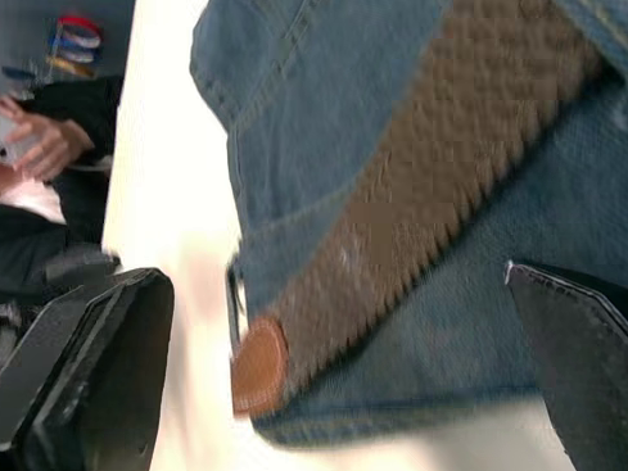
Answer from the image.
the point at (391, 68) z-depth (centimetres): 16
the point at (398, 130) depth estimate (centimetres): 13
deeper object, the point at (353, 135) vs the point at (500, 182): point at (353, 135)
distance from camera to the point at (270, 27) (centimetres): 25
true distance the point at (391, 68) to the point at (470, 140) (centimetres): 7
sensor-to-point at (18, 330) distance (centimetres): 27
